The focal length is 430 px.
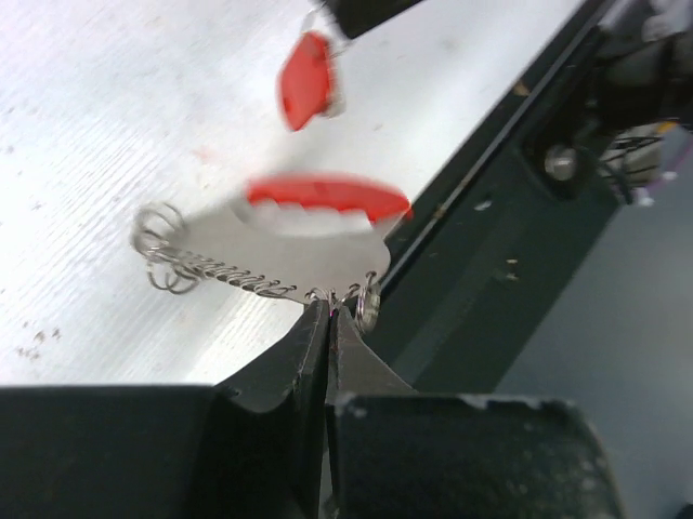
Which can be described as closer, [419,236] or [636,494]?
[419,236]

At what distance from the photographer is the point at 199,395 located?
0.034 metres

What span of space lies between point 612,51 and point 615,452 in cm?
38.0

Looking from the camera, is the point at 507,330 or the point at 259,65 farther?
the point at 507,330

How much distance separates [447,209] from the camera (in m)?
0.331

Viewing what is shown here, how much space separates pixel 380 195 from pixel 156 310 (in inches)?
6.35

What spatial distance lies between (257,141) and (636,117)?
0.301m

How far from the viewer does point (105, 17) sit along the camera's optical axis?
232 millimetres

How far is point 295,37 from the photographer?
271 mm

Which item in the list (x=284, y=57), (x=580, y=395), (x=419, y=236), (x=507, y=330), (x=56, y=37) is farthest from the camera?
(x=580, y=395)

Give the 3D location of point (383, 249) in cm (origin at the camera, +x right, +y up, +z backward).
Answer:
(2.9, 1.1, -30.9)

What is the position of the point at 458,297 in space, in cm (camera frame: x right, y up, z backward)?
(9.0, -2.6, -33.6)

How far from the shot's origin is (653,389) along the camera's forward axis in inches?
17.32

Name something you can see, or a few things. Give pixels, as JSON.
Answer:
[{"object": "keyring", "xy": [308, 82]}]

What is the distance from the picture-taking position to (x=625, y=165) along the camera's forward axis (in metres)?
0.392

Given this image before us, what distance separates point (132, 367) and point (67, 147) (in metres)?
0.130

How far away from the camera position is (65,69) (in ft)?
0.745

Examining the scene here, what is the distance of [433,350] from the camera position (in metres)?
0.332
